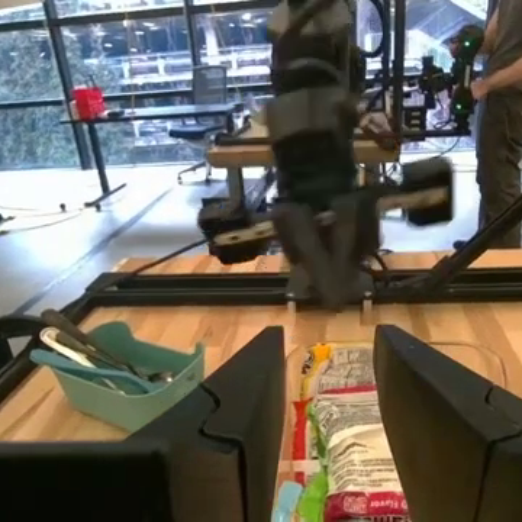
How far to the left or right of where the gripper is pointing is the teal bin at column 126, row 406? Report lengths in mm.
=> 165 millimeters to the left, roughly.
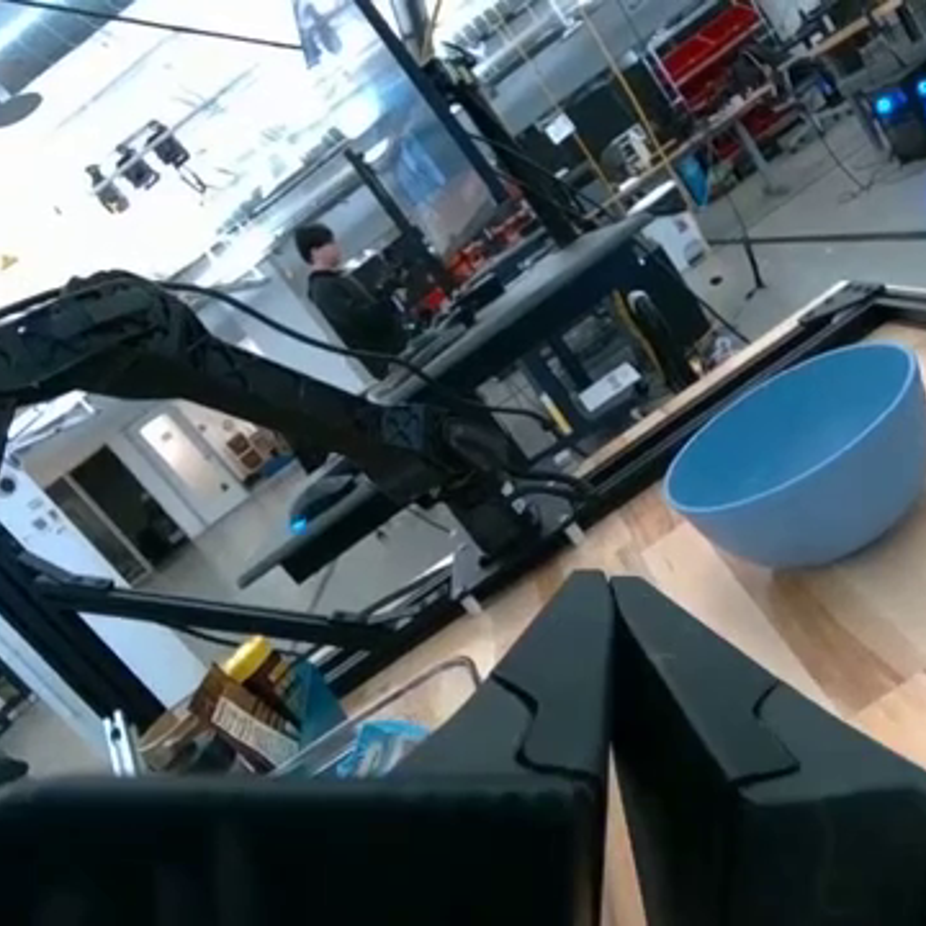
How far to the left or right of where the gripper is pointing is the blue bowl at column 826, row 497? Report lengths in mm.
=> 128 millimeters to the right, roughly.
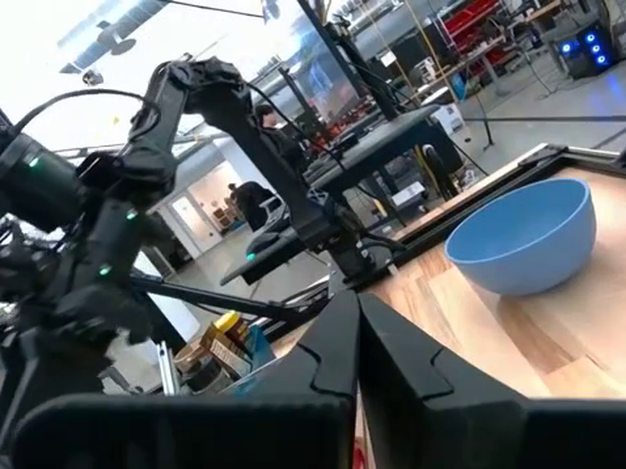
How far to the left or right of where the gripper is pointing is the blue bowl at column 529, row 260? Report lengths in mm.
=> 177 millimeters to the right, roughly.
